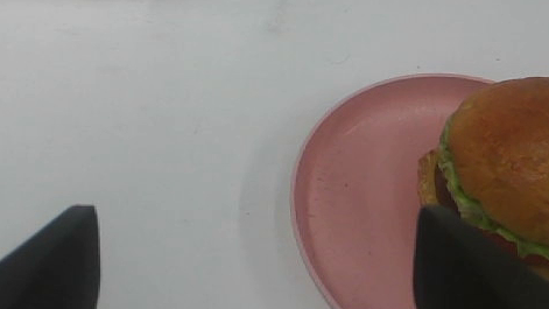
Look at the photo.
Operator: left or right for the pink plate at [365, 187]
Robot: right
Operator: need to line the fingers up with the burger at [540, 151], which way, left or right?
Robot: right
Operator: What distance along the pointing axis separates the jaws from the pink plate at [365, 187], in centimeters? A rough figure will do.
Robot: 24
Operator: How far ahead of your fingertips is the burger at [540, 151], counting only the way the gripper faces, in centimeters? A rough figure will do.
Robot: 15
